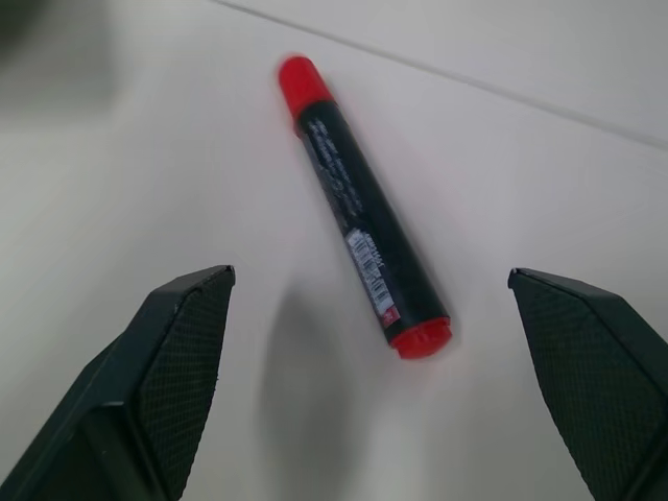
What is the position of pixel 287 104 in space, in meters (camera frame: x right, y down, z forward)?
(-0.016, -0.057, 0.161)

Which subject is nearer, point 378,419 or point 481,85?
point 378,419

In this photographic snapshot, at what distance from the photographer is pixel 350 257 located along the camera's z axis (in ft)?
0.44

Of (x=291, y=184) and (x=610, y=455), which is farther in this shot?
(x=291, y=184)

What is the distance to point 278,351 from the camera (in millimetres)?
116

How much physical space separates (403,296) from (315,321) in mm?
27

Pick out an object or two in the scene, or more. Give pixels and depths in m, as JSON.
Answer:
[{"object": "red marker", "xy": [361, 236], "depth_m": 0.125}]

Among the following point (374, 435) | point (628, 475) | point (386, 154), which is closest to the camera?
point (628, 475)

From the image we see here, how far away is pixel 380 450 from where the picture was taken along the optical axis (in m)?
0.10

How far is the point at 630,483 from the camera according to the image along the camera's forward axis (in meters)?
0.06

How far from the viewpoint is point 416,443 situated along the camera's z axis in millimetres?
105

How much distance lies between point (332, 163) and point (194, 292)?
0.252ft

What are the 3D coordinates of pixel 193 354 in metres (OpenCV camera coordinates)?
(-0.024, 0.019, 0.074)

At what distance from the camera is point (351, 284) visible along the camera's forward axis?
130mm

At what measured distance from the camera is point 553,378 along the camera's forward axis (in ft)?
0.27

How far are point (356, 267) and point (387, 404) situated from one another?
40 millimetres

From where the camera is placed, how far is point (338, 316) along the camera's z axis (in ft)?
0.40

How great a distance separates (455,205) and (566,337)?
68 mm
